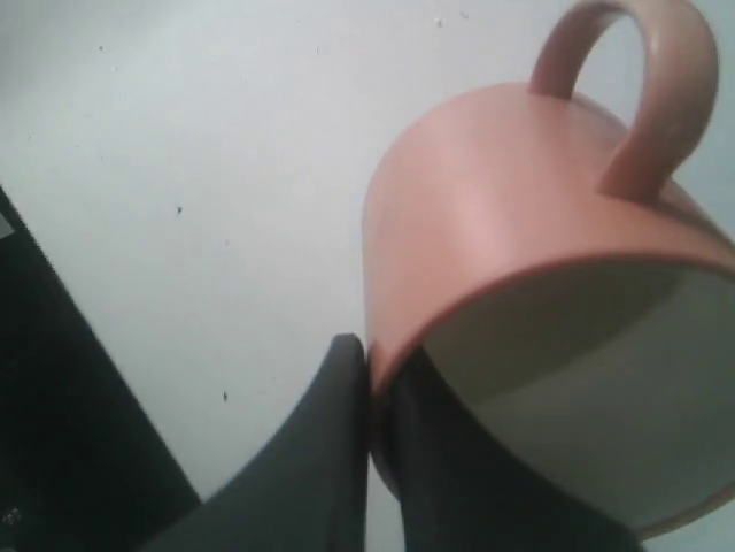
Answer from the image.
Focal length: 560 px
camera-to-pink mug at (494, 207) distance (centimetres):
10
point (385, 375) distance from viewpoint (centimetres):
10
